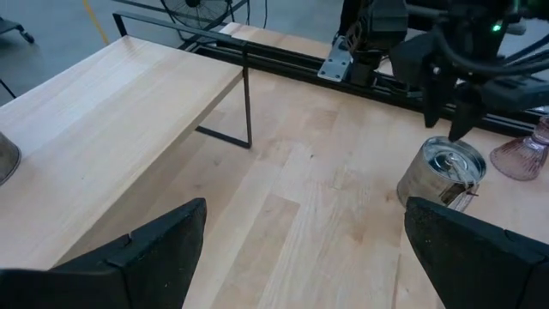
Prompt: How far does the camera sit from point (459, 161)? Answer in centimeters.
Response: Point (459, 161) sits 33.3 cm from the camera.

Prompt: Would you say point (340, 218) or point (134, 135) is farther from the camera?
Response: Out of point (340, 218) and point (134, 135), the one further from the camera is point (340, 218).

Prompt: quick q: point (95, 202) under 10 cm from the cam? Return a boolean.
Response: false

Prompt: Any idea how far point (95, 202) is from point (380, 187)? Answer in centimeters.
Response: The segment joining point (95, 202) and point (380, 187) has a length of 35.9 cm.

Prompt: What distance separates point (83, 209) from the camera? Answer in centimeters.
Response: The depth of point (83, 209) is 21.6 cm.

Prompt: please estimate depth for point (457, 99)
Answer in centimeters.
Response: From the lens, point (457, 99) is about 30.1 cm away.

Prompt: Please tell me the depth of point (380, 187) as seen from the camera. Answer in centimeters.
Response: Point (380, 187) has a depth from the camera of 41.7 cm.

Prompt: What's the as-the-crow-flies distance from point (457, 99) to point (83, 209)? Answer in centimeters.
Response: The real-world distance between point (457, 99) and point (83, 209) is approximately 37.4 cm.

